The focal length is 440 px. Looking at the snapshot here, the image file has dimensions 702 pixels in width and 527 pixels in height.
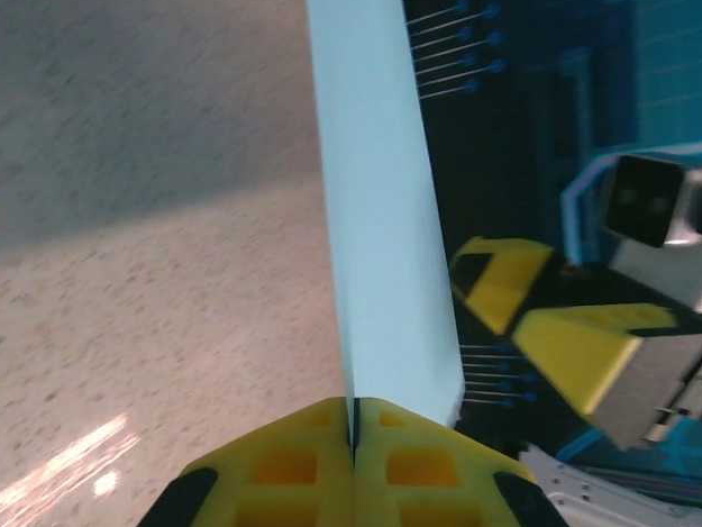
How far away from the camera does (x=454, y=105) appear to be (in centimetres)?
67.4

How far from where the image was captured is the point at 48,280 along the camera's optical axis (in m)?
0.210

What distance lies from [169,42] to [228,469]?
0.294 metres

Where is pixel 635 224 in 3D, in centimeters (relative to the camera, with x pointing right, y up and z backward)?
(14.4, 2.0, -22.0)

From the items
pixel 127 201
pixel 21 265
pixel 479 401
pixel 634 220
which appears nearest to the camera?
pixel 21 265

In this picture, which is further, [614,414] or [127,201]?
[127,201]

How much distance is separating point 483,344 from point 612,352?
630 millimetres

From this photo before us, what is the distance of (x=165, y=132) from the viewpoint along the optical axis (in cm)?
27.4

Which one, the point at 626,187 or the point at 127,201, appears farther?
the point at 127,201

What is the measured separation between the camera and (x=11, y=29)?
20.1 centimetres

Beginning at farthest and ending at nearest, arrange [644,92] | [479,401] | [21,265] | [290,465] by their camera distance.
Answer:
[479,401] > [644,92] > [21,265] > [290,465]

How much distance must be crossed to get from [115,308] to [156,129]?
0.367ft

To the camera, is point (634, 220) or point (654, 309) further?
point (634, 220)

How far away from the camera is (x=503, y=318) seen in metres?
0.246

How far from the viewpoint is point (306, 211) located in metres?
0.407

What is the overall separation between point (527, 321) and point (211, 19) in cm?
29.8

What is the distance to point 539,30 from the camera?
1.961 ft

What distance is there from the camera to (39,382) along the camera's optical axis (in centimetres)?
20.4

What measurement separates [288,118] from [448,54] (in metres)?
0.384

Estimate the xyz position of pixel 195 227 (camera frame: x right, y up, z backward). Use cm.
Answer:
(-10.4, 2.4, -29.2)

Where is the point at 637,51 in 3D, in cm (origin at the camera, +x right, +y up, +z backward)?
(36.9, 27.4, -55.9)

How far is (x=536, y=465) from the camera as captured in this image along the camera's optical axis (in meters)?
0.429

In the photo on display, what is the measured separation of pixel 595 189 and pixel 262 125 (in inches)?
19.68
